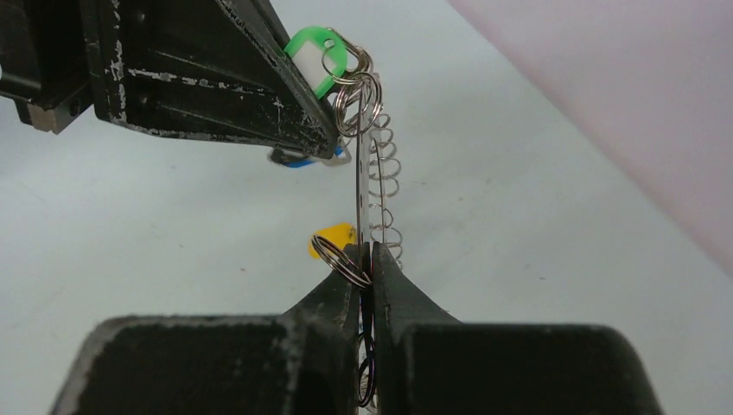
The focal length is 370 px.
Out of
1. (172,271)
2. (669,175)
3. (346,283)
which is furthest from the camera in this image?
(669,175)

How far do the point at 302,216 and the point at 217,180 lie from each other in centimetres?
9.6

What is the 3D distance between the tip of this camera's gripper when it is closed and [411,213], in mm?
270

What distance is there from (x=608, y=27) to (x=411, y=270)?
15.50 inches

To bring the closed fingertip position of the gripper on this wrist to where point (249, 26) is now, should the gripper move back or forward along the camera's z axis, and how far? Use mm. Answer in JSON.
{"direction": "back", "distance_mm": 28}

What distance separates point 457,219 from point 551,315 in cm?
13.9

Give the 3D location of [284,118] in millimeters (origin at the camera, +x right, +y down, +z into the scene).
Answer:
(-34, -36, 148)

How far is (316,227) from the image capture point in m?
0.383

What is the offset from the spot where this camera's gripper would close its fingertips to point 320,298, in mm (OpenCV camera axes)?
(-11, 4, -60)

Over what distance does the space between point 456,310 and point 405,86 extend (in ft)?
1.007

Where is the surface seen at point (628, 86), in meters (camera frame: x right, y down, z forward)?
(0.330, -0.156, 0.468)

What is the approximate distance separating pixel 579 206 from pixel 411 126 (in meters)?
0.235

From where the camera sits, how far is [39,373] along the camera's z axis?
28.1cm

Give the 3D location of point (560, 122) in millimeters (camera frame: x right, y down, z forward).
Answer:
(278, -126, 538)

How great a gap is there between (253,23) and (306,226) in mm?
272

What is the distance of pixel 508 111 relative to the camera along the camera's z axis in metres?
0.527

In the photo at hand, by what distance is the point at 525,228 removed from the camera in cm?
43.5

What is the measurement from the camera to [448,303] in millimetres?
373

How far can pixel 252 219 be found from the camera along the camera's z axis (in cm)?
37.4

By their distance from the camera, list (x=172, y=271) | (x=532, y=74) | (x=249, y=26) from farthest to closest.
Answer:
(x=532, y=74), (x=172, y=271), (x=249, y=26)

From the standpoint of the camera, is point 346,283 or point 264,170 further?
point 264,170

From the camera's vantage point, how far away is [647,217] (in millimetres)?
482

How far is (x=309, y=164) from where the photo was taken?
0.418m

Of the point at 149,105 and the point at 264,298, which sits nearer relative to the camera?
the point at 149,105

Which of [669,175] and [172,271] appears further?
[669,175]

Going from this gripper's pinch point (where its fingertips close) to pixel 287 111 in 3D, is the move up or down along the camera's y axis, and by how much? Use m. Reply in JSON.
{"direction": "up", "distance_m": 0.055}

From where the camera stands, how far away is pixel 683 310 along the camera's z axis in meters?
0.422
